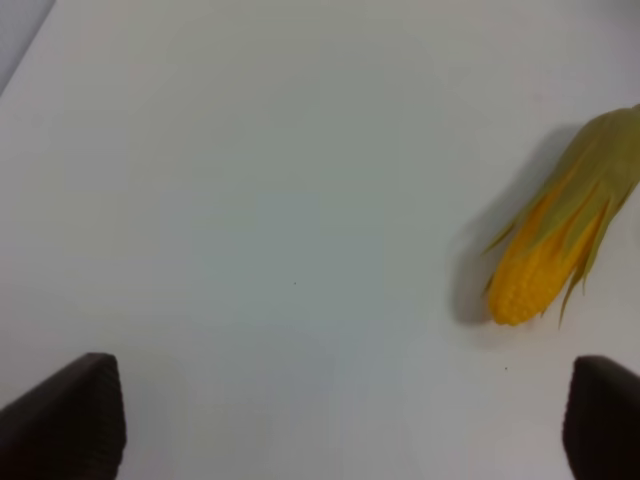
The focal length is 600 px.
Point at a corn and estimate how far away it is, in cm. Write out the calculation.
Pixel: (551, 251)
Edges: (535, 194), (604, 234)
Span in the image = √((604 - 535)² + (234 - 194)²) = 80 px
Physical span ≈ 4.7 cm
Distance from the camera = focal length × physical span / span in the image = 600 × 4.7 / 80 = 35.2 cm
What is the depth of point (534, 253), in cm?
35.0
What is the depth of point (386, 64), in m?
0.48
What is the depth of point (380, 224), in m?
0.42
